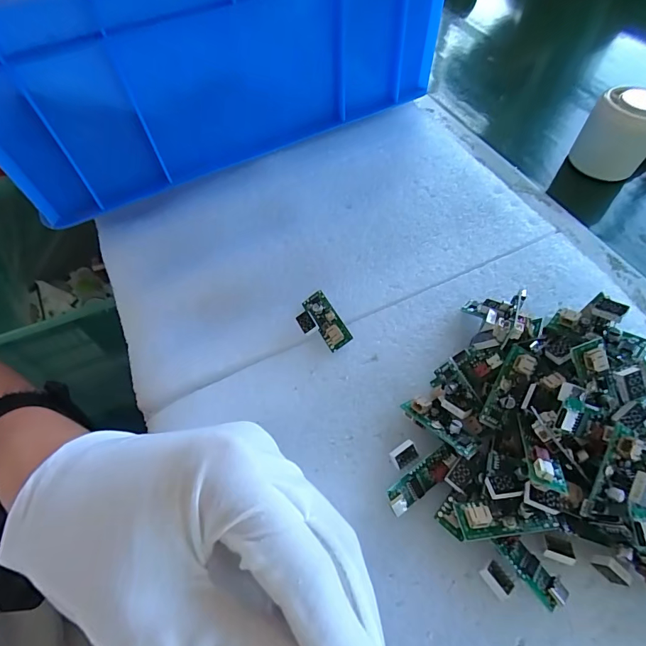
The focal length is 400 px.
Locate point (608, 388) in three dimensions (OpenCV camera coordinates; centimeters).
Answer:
(12.3, 2.8, 17.2)

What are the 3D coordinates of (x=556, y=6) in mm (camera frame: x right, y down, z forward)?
(444, -601, 755)

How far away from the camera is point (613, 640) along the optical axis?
15.2 centimetres

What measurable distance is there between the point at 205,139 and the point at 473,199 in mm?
199

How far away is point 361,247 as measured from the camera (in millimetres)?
258

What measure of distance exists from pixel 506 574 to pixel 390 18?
13.81 inches

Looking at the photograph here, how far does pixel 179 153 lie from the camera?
0.955 ft

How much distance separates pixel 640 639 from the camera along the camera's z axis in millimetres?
152

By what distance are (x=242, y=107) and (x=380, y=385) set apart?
0.230 m

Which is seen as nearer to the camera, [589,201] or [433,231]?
[433,231]

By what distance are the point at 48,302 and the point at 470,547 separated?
47.64 inches

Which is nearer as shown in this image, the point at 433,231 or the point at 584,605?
the point at 584,605

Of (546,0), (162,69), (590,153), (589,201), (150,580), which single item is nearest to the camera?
(150,580)

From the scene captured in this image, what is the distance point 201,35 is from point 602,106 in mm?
301

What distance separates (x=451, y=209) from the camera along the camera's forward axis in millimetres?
274

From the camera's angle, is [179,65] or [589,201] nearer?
[179,65]

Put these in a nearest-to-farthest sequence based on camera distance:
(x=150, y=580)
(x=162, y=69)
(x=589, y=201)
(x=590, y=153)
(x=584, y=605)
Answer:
1. (x=150, y=580)
2. (x=584, y=605)
3. (x=162, y=69)
4. (x=590, y=153)
5. (x=589, y=201)

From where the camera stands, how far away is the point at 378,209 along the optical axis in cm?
27.8

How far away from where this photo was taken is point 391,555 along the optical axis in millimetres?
168

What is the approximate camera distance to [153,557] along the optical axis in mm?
120

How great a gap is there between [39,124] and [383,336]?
9.22 inches

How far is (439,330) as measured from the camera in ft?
0.733

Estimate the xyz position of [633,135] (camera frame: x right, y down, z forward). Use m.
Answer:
(0.243, -0.146, 0.311)
